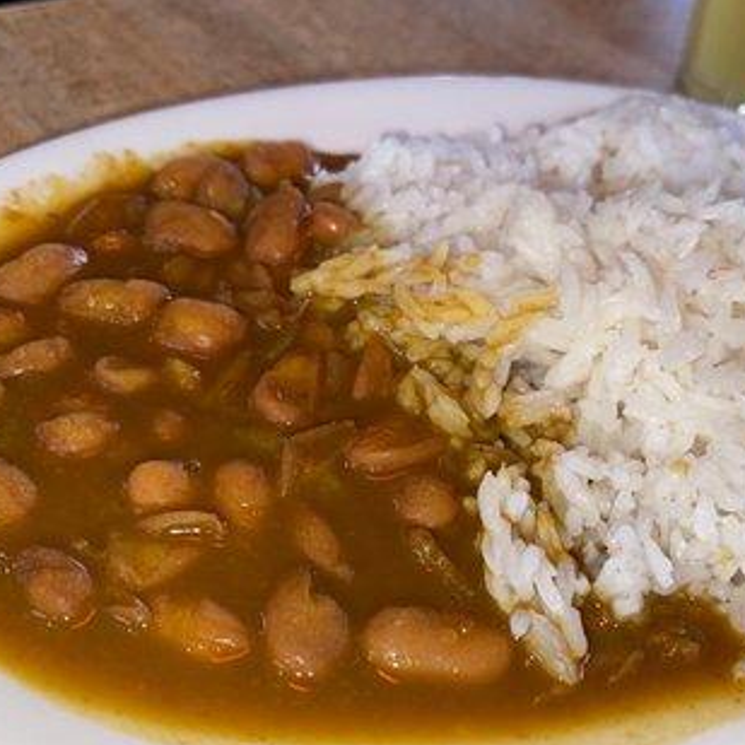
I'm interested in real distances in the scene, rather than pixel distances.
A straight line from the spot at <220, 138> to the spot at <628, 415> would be 4.4 in long.
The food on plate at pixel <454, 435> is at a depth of 13.6 in.
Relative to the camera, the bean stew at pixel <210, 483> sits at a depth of 13.0 in.
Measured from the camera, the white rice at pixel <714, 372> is 13.6 in away.
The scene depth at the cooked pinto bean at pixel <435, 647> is 12.3 in.
